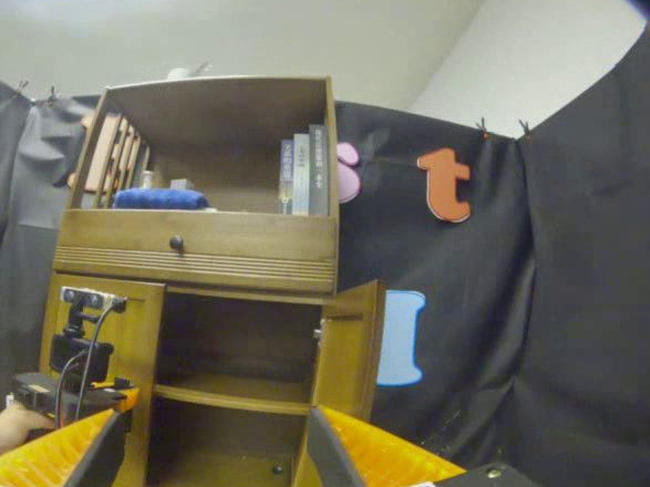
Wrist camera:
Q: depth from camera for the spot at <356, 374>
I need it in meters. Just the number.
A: 0.316
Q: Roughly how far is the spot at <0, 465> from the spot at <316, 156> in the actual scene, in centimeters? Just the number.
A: 75.5
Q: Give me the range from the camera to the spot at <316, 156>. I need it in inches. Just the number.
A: 29.2
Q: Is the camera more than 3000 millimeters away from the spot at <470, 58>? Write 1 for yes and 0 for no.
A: 0
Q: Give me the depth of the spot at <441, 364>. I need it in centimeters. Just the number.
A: 86.7
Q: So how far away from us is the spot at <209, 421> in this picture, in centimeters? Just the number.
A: 73.7
